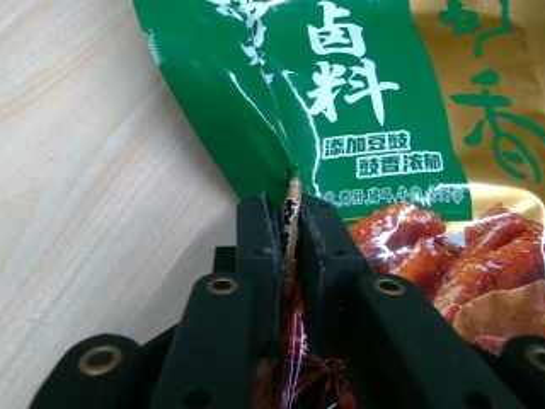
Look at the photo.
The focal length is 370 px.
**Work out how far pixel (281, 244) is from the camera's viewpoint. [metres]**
roughly 0.088 m

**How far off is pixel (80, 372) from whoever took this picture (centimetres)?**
roughly 5.2 cm

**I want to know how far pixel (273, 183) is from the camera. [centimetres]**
roughly 9.7 cm

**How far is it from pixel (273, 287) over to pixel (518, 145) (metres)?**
roughly 0.102 m

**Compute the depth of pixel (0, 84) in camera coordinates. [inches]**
roughly 4.8 in

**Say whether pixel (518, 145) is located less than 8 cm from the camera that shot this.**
no

